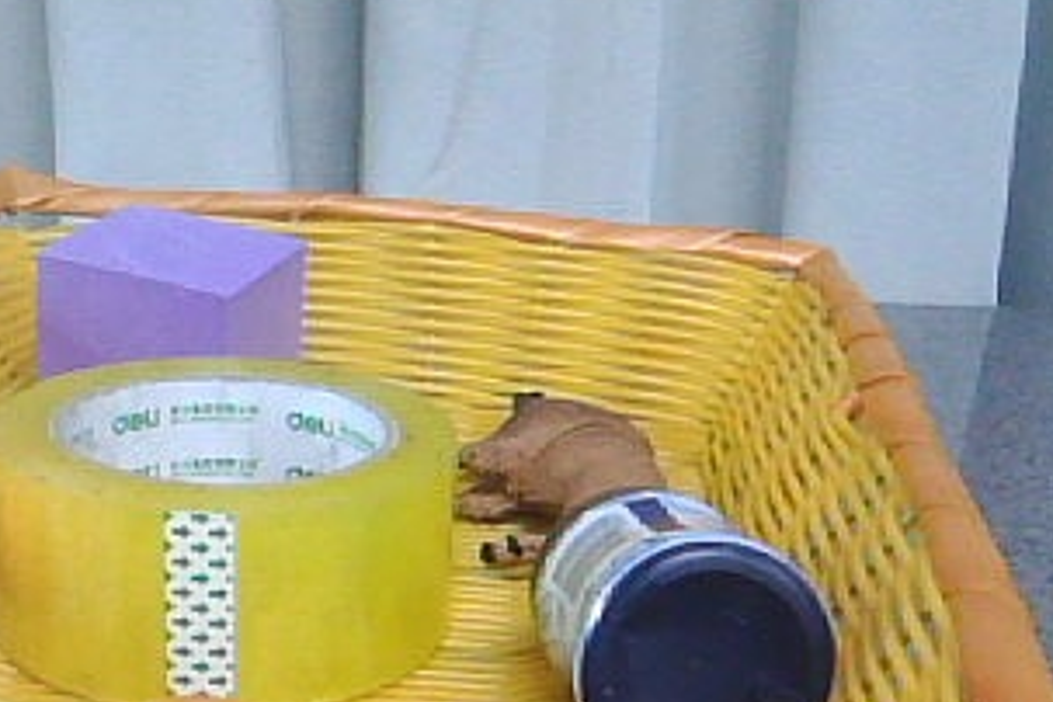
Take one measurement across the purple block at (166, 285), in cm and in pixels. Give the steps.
Physical size ≈ 8.0 cm
Opposite edges: (40, 296), (307, 273)
Size in the image = sqrt((307 - 40)^2 + (296 - 273)^2) = 268 px
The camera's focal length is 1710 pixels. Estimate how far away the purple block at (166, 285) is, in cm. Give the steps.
Distance = focal length * physical size / size in the image = 1710 * 8.0 / 268 = 51.0 cm
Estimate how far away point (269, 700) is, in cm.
37.3
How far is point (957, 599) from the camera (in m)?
0.299
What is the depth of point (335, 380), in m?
0.442
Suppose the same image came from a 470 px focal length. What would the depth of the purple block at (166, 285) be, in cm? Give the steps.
Distance = focal length * physical size / size in the image = 470 * 8.0 / 268 = 14.0 cm
